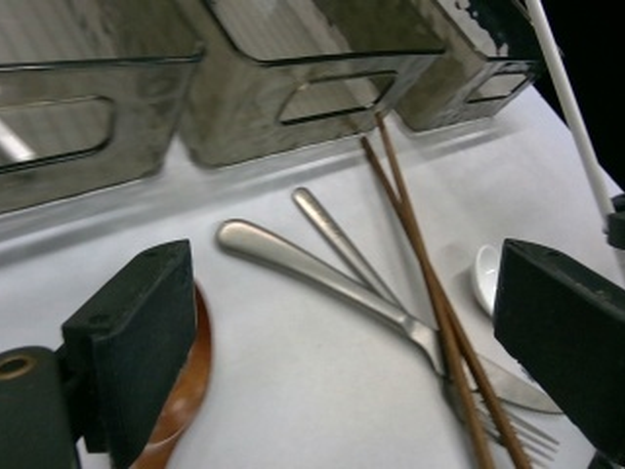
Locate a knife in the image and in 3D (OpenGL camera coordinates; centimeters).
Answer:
(319, 280), at (0.3, -2.4, -22.1)

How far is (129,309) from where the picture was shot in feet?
0.23

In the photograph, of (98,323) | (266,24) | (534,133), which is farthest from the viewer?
(534,133)

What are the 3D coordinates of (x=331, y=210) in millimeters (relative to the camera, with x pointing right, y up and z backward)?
(11, 15, -257)

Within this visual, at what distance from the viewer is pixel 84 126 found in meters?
0.20

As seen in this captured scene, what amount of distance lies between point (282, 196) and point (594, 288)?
0.18 metres

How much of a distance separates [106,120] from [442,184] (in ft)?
0.79

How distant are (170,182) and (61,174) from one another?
2.13 inches

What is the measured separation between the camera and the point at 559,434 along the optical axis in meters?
0.26

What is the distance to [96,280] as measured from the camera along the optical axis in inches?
6.93

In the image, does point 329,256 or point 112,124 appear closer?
point 112,124

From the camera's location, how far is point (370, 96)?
0.26m

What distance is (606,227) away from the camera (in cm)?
23.4

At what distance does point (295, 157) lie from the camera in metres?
0.27

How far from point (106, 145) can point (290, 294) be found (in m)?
0.11

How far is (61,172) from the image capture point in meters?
0.17

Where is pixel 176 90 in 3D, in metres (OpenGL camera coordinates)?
(-0.053, 0.056, -0.165)

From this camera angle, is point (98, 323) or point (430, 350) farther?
point (430, 350)
